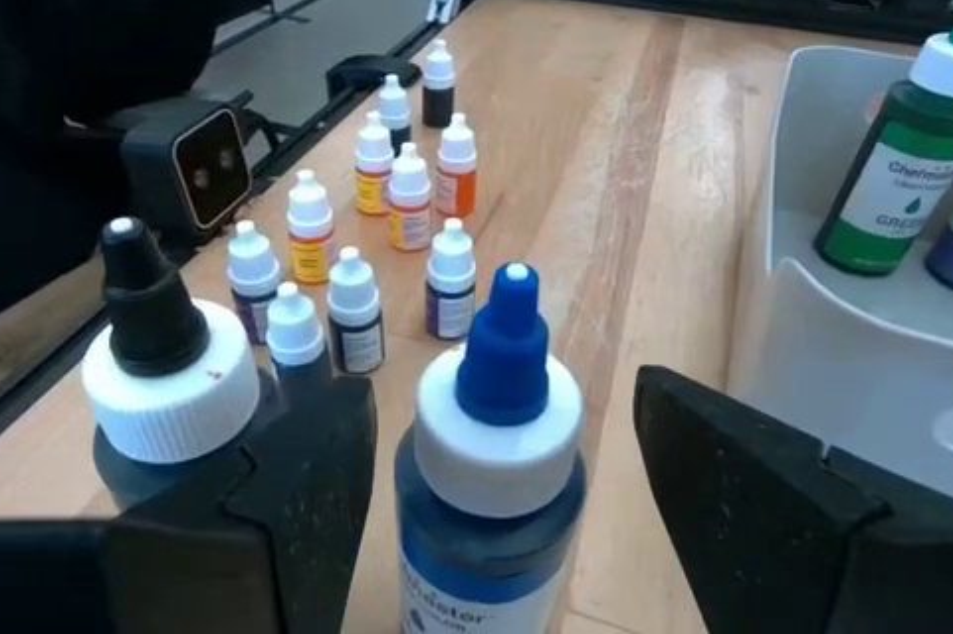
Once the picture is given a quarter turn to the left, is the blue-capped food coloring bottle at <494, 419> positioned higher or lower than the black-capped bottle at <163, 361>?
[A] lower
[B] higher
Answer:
[B]
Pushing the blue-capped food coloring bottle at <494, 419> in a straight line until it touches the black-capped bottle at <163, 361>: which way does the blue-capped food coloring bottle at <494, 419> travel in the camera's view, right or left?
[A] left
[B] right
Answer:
[A]
